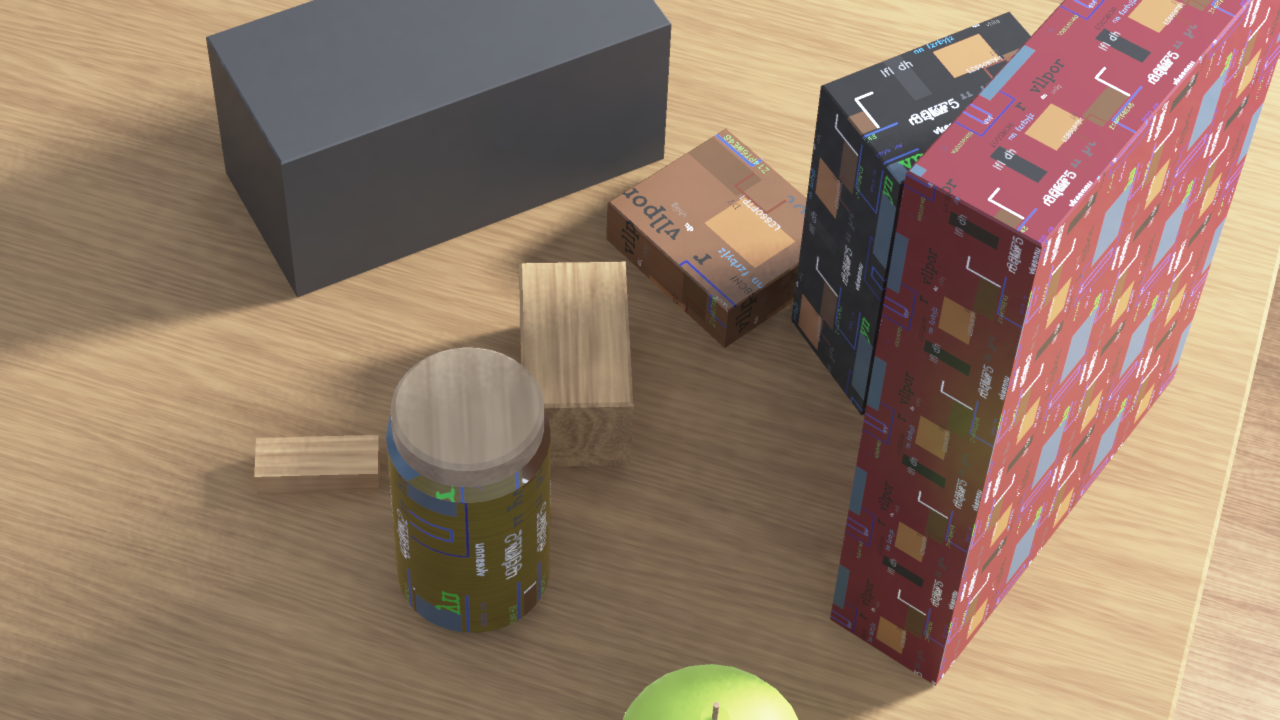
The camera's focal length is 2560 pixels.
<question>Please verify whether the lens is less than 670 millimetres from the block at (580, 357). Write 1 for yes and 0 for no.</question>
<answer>0</answer>
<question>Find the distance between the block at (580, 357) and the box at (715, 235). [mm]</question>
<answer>108 millimetres</answer>
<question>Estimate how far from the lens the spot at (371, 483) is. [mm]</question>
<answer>1124 millimetres</answer>
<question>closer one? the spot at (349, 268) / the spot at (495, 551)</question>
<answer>The spot at (495, 551)</answer>
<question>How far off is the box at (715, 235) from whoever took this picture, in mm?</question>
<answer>1187 millimetres</answer>
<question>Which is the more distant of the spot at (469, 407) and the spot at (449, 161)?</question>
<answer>The spot at (449, 161)</answer>
